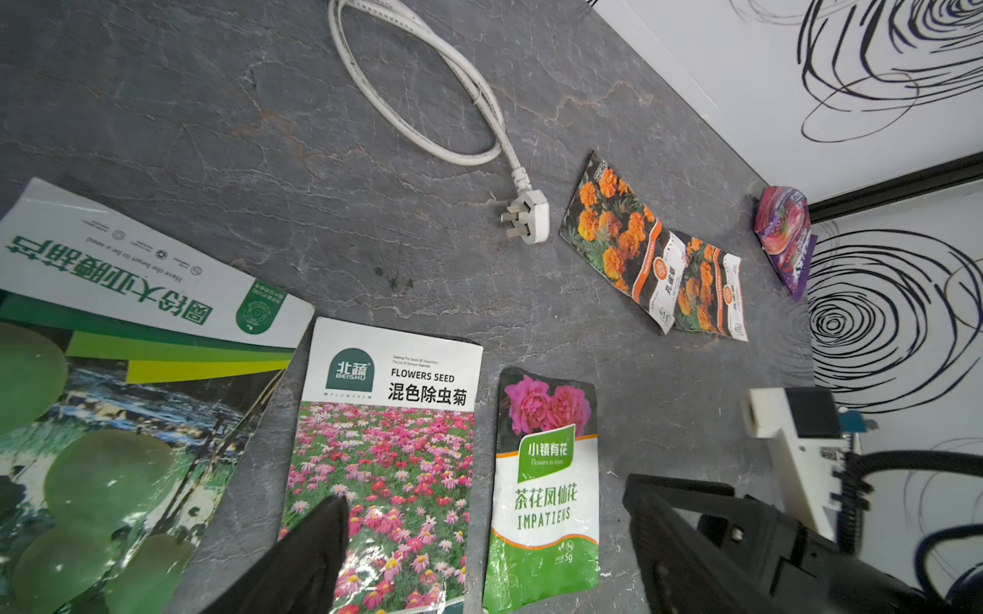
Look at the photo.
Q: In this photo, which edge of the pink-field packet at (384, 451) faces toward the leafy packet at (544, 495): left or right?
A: right
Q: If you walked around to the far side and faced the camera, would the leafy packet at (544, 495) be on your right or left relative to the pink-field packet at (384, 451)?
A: left
